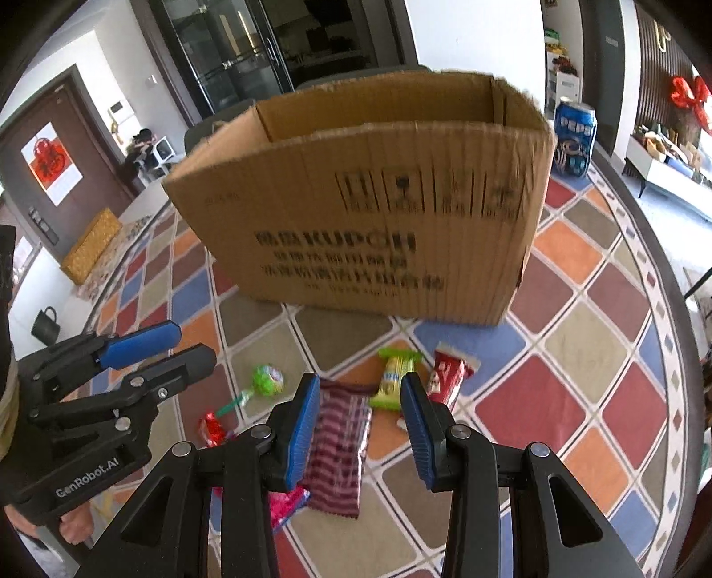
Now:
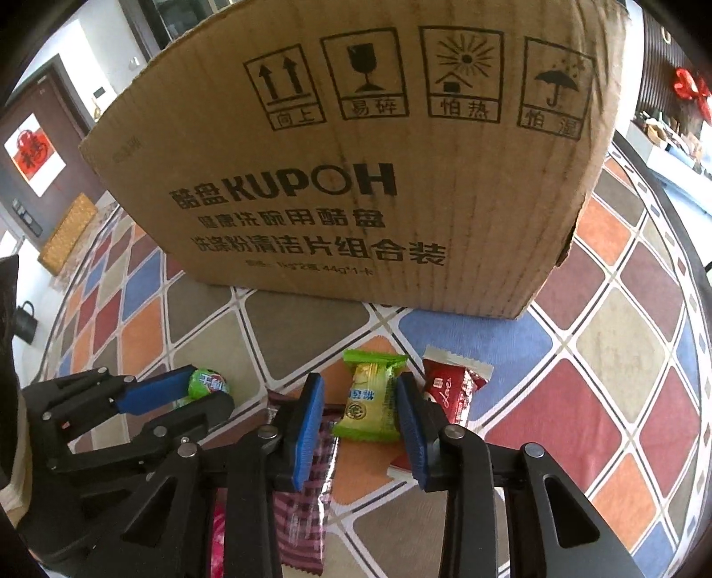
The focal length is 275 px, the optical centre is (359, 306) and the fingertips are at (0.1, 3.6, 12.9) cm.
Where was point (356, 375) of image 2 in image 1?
[388, 363]
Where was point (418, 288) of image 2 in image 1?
[427, 305]
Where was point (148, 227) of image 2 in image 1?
[224, 255]
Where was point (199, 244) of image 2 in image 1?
[267, 271]
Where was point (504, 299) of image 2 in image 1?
[485, 313]
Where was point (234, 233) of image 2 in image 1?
[301, 265]
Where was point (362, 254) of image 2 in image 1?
[392, 283]
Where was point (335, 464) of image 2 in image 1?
[370, 428]
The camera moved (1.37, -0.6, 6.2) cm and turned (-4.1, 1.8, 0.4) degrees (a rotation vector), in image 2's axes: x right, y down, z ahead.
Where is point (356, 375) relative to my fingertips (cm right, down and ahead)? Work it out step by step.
In image 1: (388, 363)
Lens distortion: small
With the camera's turn undone = (388, 363) rotated by (4.1, -1.8, -0.4) degrees = (379, 342)
Disparity in y = 342 - 375 = -33 px
Pixels from centre = 342 - 306 = 36 px
Depth = (focal length * move down - pixels from centre * move ahead) / disparity = (275 * (-0.6) - 36 * 6.2) / (-33) = (-165 - 223.2) / (-33) = -388.2 / (-33) = 11.8 cm
Right of the camera = (x - centre x) * depth / focal length = (356 - 359) * 11.8 / 275 = -0.1 cm
Down from the camera = (y - centre y) * depth / focal length = (375 - 306) * 11.8 / 275 = 3.0 cm
From the fingertips = (right, down, depth) - fingertips = (-0.1, 3.0, 11.8) - (0.1, 3.6, 12.9) = (-0.2, -0.6, -1.1) cm
Would the fingertips close on that exact spot? yes
